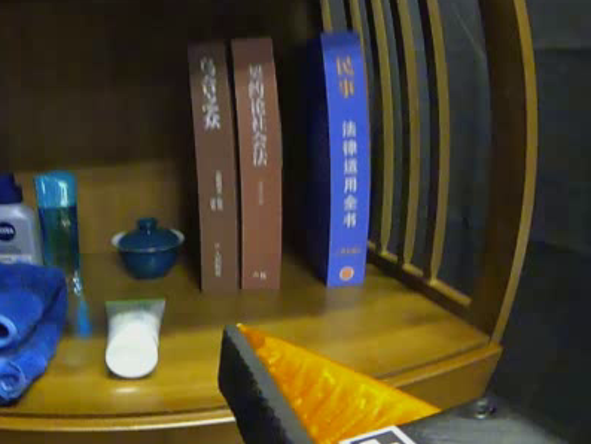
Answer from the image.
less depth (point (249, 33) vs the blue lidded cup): blue lidded cup
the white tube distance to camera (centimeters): 33
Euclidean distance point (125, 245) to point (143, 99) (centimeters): 21
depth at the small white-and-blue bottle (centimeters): 43
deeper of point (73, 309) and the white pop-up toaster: Not in view
